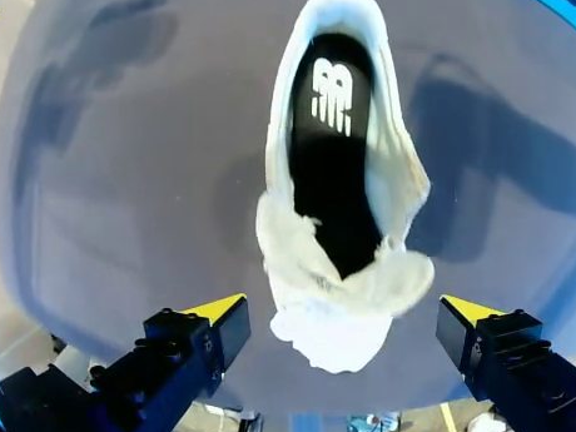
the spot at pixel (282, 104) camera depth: 0.142 metres
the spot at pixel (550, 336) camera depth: 0.237 metres
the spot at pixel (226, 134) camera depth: 0.230 metres
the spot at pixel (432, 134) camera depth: 0.213 metres
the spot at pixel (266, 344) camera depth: 0.262 metres
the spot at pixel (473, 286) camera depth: 0.233 metres
